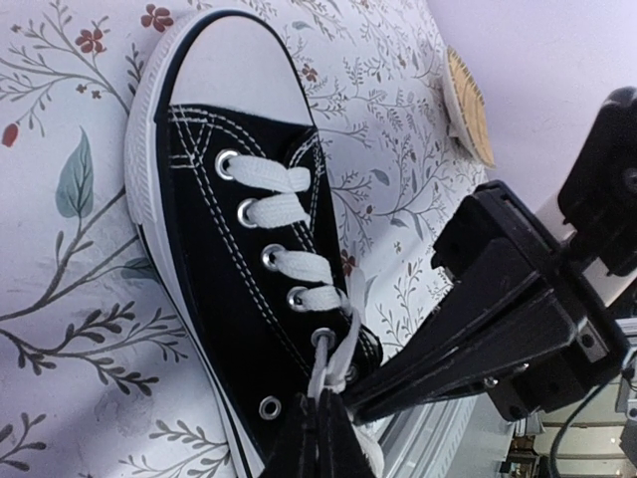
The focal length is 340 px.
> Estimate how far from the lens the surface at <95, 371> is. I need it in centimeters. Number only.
9.2
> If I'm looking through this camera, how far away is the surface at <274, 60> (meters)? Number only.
0.122
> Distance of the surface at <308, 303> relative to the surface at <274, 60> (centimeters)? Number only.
9.3
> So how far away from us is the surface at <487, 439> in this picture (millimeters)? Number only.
450
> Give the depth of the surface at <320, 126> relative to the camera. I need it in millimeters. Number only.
202
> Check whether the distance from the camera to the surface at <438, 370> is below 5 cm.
Nope.
